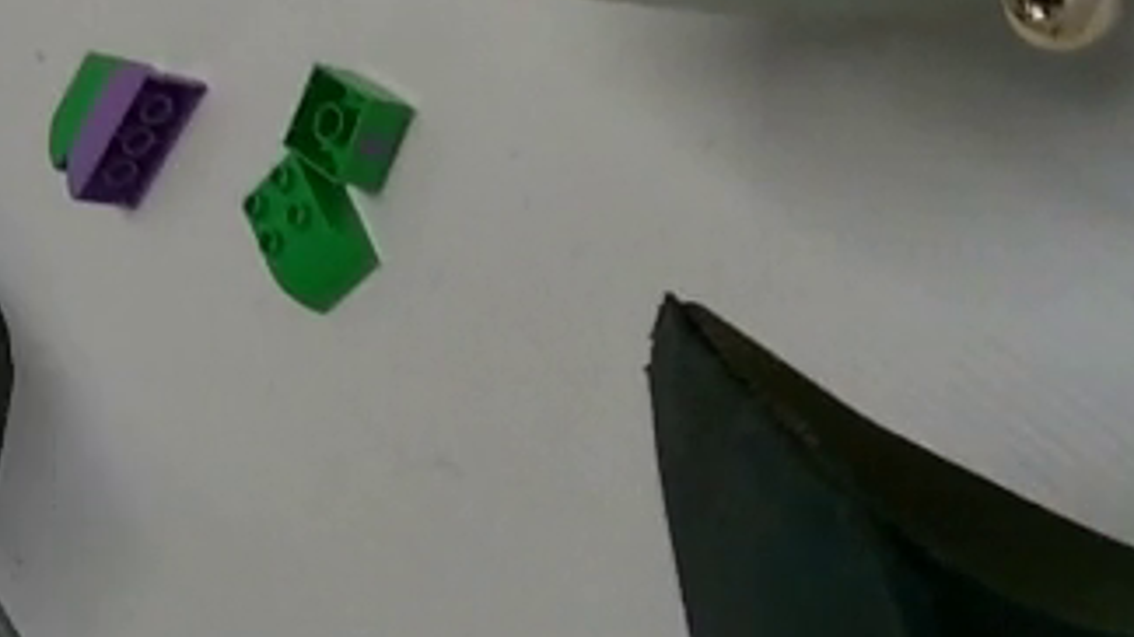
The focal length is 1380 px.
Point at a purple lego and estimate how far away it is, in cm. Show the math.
Position in the image: (134, 120)
Edges: (90, 113), (166, 156)
Span in pixels = √((166 - 90)² + (156 - 113)²) = 87 px
Real span ≈ 3.6 cm
Distance = focal length × real span / span in pixels = 1380 × 3.6 / 87 = 57.1 cm
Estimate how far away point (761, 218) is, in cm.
37.4
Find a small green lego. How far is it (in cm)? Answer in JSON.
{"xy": [344, 127], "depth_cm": 46.0}
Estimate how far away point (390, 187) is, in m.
0.470
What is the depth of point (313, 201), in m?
0.468
